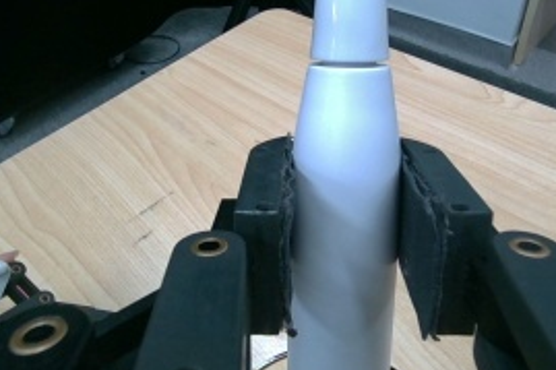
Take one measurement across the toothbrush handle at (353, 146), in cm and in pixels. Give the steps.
Physical size ≈ 2.1 cm
Edges: (294, 145), (400, 148)
Size in pixels = √((400 − 294)² + (148 − 145)²) = 106 px
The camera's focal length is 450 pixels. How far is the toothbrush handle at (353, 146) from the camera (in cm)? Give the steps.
Distance from the camera = focal length × physical size ÷ size in pixels = 450 × 2.1 ÷ 106 = 8.9 cm
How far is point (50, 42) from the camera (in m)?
1.276
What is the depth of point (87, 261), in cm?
30.7
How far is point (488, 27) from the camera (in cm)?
134.8
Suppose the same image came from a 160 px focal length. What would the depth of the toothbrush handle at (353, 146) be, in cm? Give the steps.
Distance from the camera = focal length × physical size ÷ size in pixels = 160 × 2.1 ÷ 106 = 3.2 cm
